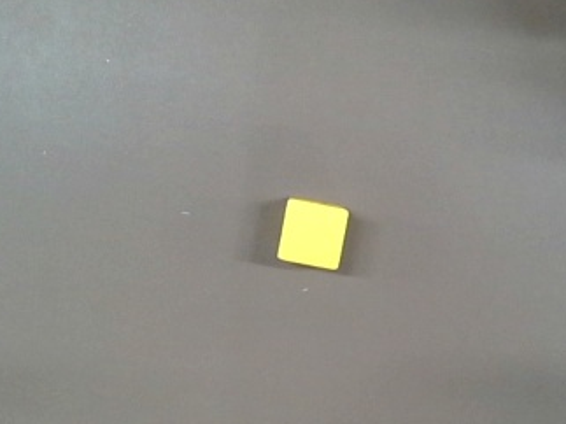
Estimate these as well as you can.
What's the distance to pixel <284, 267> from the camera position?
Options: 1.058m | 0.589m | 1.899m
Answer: 0.589m
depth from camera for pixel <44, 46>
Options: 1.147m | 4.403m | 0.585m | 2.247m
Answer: 0.585m
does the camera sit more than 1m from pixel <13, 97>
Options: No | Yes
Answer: No
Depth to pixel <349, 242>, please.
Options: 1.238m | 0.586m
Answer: 0.586m
